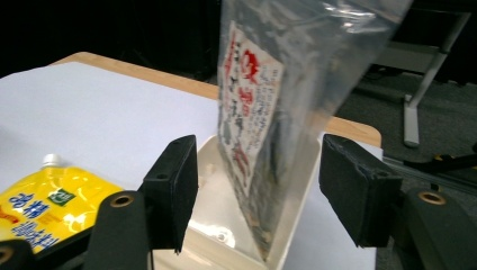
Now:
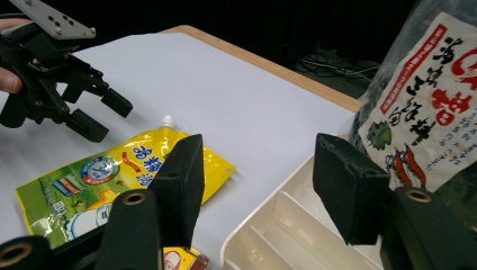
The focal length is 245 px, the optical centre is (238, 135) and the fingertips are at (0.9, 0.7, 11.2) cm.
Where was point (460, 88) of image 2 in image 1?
[246, 83]
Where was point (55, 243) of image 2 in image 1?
out of view
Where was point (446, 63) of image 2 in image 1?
[238, 63]
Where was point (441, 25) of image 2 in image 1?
[232, 31]
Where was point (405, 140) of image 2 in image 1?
[235, 133]
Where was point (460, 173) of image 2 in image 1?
[259, 155]
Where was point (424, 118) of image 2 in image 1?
[239, 112]
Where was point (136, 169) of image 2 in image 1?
[13, 220]
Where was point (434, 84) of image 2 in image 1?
[237, 82]
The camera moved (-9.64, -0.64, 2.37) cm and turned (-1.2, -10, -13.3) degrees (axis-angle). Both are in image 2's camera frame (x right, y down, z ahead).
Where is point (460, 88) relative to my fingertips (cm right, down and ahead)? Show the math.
Same point in image 1: (246, 83)
Lens distortion: small
Corrected for the turn = (246, 83) rotated by (1.2, 10, 13.3) degrees = (302, 85)
Disparity in x = 302 - 460 = -158 px
Pixels from centre = 302 - 238 = 64 px
Depth = (focal length · move right - pixels from centre · move ahead) / disparity = (245 · (-9.64) - 64 · 2.37) / (-158) = (-2361.8 - 151.68) / (-158) = -2513.48 / (-158) = 15.9 cm
Right of the camera ≈ 14.6 cm
Down from the camera ≈ -3.1 cm
Offset = (right, down, depth) - fingertips = (14.6, -3.1, 15.9) - (0.9, 0.7, 11.2) = (13.7, -3.8, 4.7) cm
Between the fingers? no
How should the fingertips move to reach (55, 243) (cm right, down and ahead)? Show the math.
Same point in image 1: out of view, so can't triangulate
Depth ≈ 22.4 cm
Right of the camera = (x - centre x) · depth / focal length = (55 - 238) · 22.4 / 245 = -16.7 cm
Down from the camera = (y - centre y) · depth / focal length = (243 - 135) · 22.4 / 245 = 9.9 cm
Offset = (right, down, depth) - fingertips = (-16.7, 9.9, 22.4) - (0.9, 0.7, 11.2) = (-17.6, 9.2, 11.2) cm
Between the fingers? no
